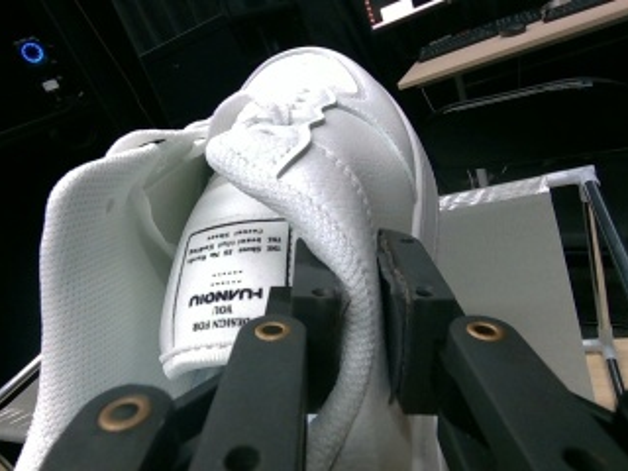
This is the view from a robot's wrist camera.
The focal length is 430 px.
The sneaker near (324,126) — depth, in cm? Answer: 14.2 cm
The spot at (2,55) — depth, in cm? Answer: 127.1 cm
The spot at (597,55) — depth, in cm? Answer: 153.9 cm
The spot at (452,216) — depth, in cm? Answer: 35.4 cm
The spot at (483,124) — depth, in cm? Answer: 81.6 cm
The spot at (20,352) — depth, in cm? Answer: 126.9 cm
